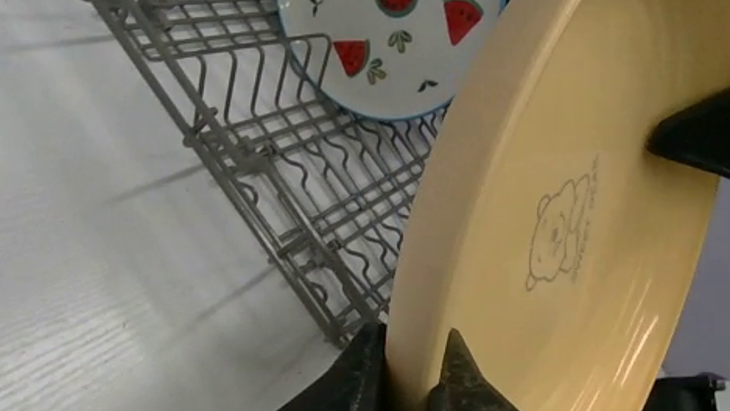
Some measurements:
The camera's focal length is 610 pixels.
lateral correction for the yellow plate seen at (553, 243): Right 1.7 in
the yellow plate depth (from camera): 7.5 in
